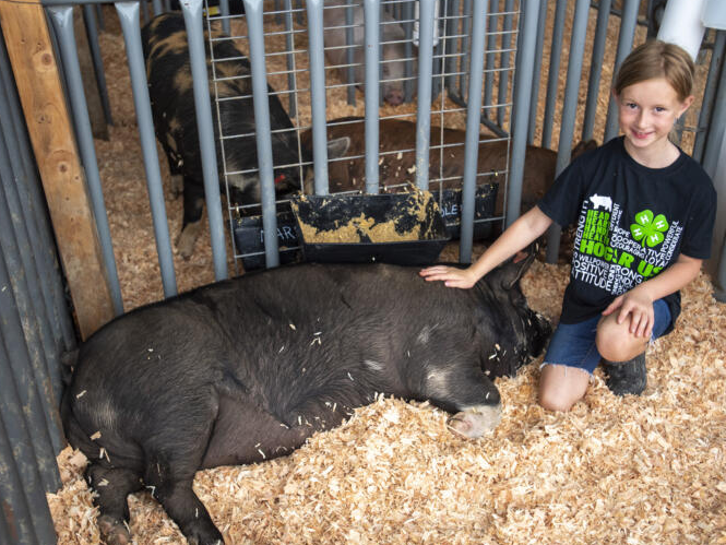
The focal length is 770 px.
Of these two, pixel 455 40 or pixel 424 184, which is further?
pixel 455 40

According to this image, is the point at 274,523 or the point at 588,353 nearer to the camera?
the point at 274,523

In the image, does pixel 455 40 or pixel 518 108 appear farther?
pixel 455 40

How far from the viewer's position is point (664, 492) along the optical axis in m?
2.60

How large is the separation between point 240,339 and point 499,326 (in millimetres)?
1038

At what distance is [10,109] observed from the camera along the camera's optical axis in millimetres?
2499

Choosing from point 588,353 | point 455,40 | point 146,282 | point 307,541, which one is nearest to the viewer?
point 307,541

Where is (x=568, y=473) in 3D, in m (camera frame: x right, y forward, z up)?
(0.71, 2.69, -0.70)

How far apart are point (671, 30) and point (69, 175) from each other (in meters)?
2.44

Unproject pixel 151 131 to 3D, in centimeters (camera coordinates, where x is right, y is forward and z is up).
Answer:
(-80, 291, 53)

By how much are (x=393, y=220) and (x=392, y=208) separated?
2.1 inches

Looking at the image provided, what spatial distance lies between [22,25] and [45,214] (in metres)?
0.67

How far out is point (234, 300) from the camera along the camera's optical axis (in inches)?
109

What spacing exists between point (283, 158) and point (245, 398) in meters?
1.63

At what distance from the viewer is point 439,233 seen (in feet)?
10.9

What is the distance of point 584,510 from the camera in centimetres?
254

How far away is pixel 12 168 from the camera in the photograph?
7.92 feet

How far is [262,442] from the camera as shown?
2728 millimetres

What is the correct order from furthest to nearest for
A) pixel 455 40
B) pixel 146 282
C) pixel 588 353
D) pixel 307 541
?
pixel 455 40 → pixel 146 282 → pixel 588 353 → pixel 307 541

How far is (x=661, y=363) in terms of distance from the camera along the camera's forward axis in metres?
3.23

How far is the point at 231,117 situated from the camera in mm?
4046

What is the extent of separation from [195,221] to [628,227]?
2.37m

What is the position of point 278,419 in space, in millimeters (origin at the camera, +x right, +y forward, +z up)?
(-298, 2742, -523)
